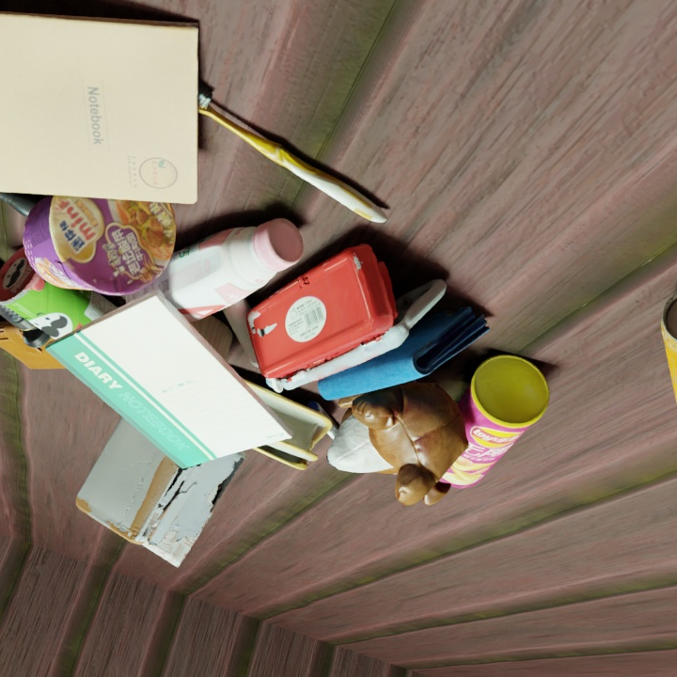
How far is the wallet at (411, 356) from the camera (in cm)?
77.4
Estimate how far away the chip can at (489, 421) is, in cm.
88.2
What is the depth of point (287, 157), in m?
0.617
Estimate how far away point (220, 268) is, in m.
0.729
